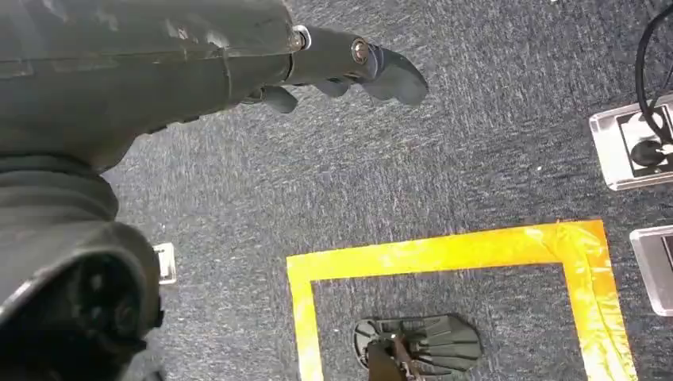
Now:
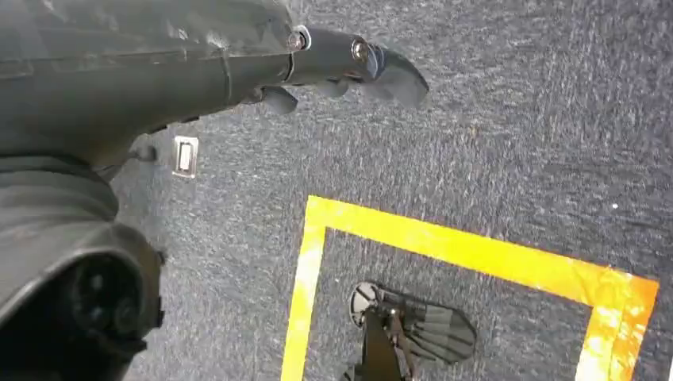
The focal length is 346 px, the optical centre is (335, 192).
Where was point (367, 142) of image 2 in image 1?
[323, 190]
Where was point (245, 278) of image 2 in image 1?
[249, 364]
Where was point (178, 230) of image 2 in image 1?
[171, 341]
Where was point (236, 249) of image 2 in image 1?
[232, 338]
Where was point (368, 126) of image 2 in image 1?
[319, 176]
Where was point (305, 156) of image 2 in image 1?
[273, 222]
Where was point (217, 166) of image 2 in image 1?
[195, 261]
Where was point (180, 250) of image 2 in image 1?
[177, 361]
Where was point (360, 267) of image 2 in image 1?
[353, 308]
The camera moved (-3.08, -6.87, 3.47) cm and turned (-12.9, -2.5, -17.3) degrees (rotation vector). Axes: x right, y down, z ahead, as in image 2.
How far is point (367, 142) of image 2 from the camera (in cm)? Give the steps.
Same point in image 1: (323, 190)
Lens distortion: small
With the camera's turn undone = (323, 190) rotated by (12.9, 2.5, 17.3) degrees = (351, 111)
Disparity in y = 111 - 142 = -31 px
Pixels from centre = 111 - 192 = -81 px
Depth = (focal length * move down - pixels from centre * move ahead) / disparity = (346 * (-6.87) - (-81) * 3.47) / (-31) = (-2377.02 - (-281.07)) / (-31) = -2095.95 / (-31) = 67.6 cm
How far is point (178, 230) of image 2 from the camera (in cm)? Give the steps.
Same point in image 1: (171, 341)
Lens distortion: small
With the camera's turn undone = (171, 341) rotated by (12.9, 2.5, 17.3) degrees = (174, 207)
Disparity in y = 207 - 230 = -23 px
Pixels from centre = 207 - 192 = 15 px
Depth = (focal length * move down - pixels from centre * move ahead) / disparity = (346 * (-6.87) - 15 * 3.47) / (-23) = (-2377.02 - 52.05) / (-23) = -2429.07 / (-23) = 105.6 cm
